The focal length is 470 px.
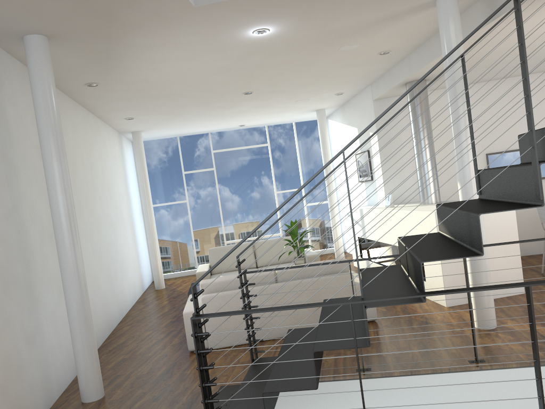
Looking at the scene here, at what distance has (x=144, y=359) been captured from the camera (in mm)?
3846

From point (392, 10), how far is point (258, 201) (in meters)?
5.19

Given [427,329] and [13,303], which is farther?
[427,329]

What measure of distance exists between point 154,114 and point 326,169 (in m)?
2.80

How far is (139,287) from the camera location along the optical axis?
22.4 feet

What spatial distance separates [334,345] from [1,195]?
7.12ft

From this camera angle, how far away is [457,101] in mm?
3360

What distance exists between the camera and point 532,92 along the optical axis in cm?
573

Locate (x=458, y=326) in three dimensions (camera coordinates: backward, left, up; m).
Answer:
(-3.58, -1.41, -0.83)

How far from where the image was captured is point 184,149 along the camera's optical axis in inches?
322

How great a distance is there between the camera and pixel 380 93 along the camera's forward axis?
5.73m

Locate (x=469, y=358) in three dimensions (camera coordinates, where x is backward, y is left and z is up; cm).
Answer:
(-296, -123, -89)

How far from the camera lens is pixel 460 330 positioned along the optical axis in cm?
349

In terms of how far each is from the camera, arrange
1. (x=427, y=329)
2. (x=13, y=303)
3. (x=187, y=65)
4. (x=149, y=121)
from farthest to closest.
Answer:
(x=149, y=121) → (x=187, y=65) → (x=427, y=329) → (x=13, y=303)

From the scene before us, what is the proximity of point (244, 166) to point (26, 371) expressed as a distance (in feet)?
19.2

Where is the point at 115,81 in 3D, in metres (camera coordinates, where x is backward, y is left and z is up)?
(-4.29, 1.43, 1.23)

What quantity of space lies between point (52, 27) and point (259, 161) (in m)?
5.53

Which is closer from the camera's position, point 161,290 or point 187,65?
point 187,65

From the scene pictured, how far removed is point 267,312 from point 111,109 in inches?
122

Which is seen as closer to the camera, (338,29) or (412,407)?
(412,407)

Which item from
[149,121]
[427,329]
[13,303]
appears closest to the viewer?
[13,303]

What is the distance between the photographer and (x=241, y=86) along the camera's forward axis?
514 centimetres

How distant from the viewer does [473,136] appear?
2.68 m
